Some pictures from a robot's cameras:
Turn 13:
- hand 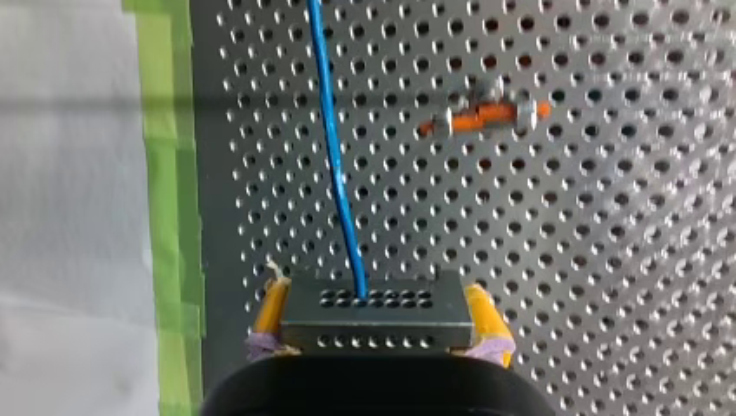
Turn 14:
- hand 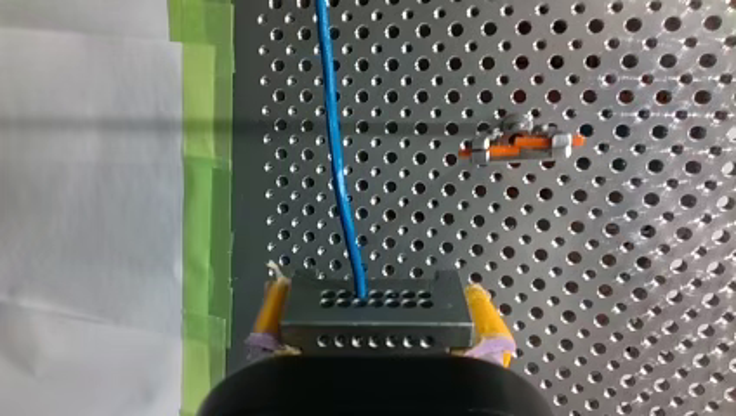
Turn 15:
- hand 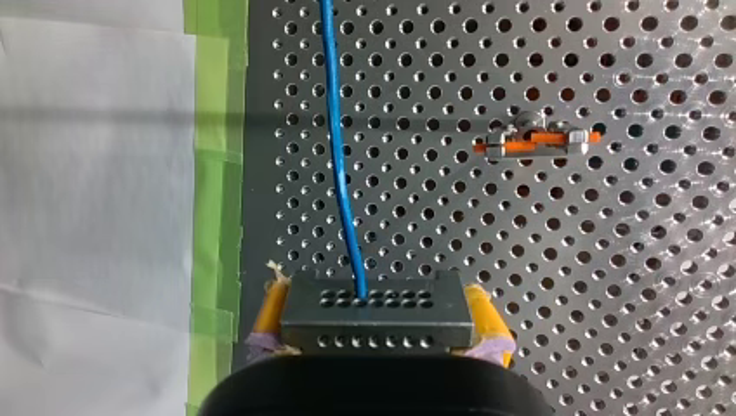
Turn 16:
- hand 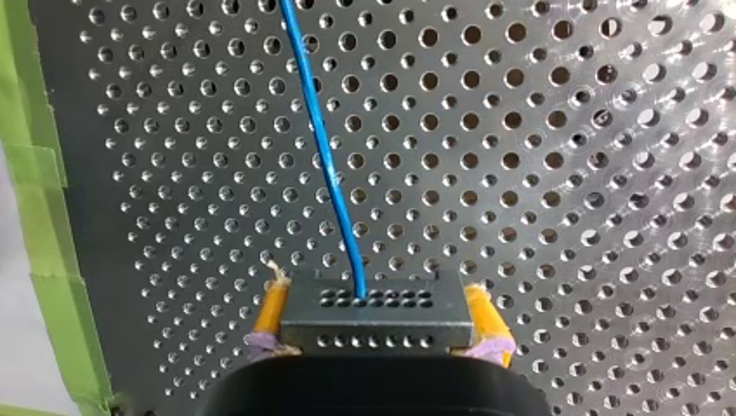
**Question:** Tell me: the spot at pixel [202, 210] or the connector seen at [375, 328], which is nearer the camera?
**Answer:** the connector seen at [375, 328]

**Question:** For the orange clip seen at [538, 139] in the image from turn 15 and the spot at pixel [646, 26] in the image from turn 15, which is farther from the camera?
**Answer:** the spot at pixel [646, 26] in the image from turn 15

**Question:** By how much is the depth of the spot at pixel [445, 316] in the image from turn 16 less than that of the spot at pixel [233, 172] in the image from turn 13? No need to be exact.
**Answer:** 26cm

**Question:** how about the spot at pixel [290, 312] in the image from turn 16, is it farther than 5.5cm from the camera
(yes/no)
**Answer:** yes

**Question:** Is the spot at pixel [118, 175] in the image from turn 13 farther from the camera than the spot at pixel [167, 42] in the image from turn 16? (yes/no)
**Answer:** yes

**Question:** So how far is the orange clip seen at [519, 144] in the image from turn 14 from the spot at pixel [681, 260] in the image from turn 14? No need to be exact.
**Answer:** 21cm

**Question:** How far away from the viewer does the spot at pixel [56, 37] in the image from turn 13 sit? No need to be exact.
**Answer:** 38cm

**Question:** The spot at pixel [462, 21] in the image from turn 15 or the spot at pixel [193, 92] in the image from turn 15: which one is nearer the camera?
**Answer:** the spot at pixel [462, 21] in the image from turn 15

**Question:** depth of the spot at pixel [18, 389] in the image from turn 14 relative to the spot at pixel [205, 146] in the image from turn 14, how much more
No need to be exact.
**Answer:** 13cm

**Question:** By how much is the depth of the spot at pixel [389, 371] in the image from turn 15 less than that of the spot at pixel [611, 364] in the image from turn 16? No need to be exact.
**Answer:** 20cm

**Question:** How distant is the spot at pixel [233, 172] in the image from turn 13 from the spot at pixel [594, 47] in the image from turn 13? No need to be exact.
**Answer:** 24cm

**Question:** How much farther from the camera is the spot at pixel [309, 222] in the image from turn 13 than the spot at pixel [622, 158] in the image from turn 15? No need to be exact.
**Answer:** 5cm

